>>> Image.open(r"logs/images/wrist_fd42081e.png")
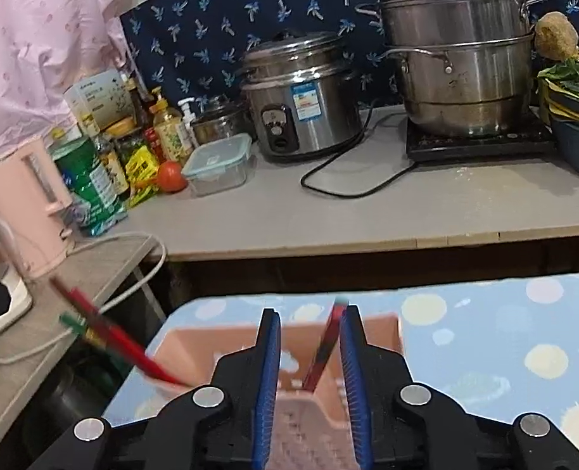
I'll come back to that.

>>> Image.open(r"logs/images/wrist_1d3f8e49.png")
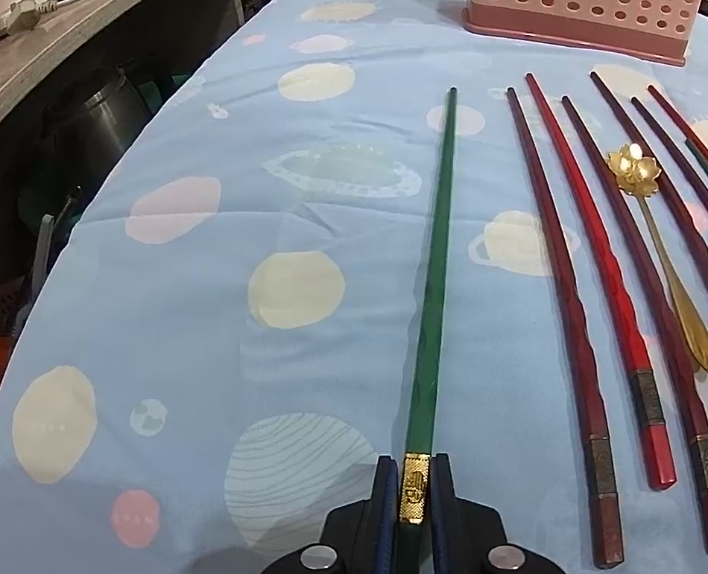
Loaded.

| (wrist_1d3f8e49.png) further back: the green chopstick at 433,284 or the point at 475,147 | point at 475,147 |
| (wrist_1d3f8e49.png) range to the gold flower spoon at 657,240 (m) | 0.164 |
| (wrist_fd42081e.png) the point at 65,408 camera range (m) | 0.564 |
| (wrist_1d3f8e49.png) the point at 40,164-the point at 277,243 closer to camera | point at 277,243 |
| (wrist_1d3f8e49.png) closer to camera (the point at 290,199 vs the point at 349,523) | point at 349,523 |
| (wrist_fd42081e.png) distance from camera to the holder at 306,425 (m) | 0.241 |
